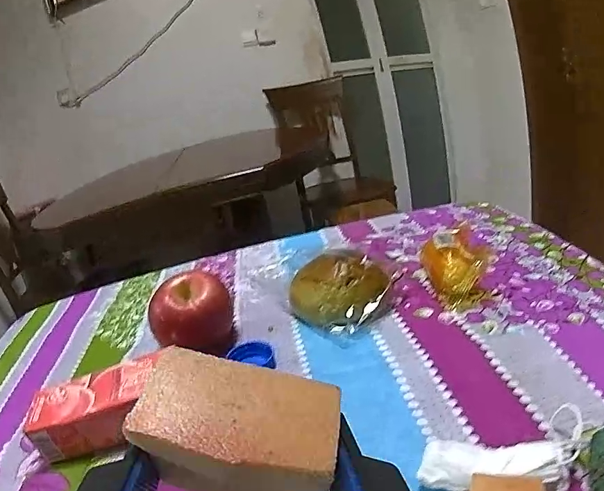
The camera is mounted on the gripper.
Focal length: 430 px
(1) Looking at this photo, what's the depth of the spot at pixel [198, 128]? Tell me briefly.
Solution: Roughly 7.2 ft from the viewpoint.
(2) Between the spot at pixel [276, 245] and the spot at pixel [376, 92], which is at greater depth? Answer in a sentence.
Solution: The spot at pixel [376, 92] lies farther out.
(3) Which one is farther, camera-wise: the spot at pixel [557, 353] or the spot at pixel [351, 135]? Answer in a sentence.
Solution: The spot at pixel [351, 135] sits farther back.
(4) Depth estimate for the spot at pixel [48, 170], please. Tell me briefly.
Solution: Roughly 6.8 ft.
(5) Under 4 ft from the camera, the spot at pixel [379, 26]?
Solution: No
